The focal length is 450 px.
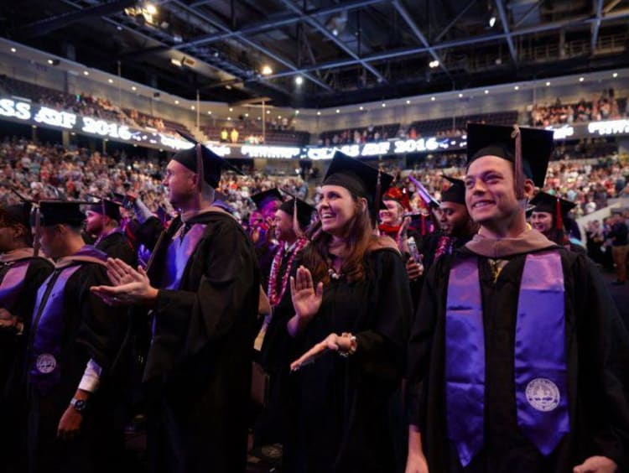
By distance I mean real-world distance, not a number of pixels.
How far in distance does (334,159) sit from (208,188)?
2.48ft

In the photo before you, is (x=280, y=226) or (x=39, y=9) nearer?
(x=280, y=226)

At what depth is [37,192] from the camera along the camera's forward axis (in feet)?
43.0

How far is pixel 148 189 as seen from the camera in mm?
19938

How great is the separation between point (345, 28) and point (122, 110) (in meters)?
14.1

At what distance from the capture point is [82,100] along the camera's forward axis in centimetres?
2394

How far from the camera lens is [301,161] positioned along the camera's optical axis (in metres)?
34.5

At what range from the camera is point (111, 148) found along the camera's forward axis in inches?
1070

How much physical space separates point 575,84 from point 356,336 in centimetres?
3002

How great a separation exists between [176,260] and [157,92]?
28.6 m

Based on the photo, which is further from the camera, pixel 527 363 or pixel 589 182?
pixel 589 182

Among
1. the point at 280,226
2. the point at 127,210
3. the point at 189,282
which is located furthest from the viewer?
the point at 127,210

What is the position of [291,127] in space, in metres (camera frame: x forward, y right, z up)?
(34.06, -1.73, 8.21)

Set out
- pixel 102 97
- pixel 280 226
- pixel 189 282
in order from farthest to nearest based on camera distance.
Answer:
pixel 102 97, pixel 280 226, pixel 189 282

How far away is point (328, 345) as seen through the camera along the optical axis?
6.25ft

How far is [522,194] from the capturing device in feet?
5.76

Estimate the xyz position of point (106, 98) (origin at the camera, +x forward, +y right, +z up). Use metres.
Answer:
(26.88, -12.28, 8.16)

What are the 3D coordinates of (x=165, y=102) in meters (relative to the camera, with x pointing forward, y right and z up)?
(30.16, -9.88, 8.88)

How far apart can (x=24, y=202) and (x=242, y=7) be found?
20.8 meters

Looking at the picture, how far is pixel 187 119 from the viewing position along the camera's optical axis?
31891mm

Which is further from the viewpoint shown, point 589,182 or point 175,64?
point 175,64

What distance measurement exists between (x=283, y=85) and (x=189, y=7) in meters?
13.3

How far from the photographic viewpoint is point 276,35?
23.5 meters
